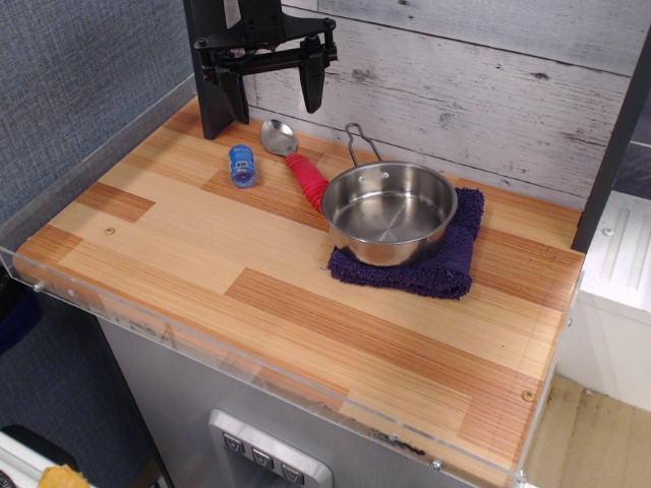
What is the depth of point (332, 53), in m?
0.464
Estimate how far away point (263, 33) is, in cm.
43.7
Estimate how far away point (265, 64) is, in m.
0.463
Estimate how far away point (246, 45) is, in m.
0.443
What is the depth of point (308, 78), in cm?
46.6
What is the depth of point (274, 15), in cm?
42.9
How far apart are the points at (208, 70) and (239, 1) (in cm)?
6.1
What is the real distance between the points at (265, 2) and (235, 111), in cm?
8.9
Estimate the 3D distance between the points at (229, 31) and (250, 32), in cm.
3.0
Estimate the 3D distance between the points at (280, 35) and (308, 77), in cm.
4.0
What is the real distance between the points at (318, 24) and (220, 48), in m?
0.074
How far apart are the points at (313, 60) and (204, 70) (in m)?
0.081
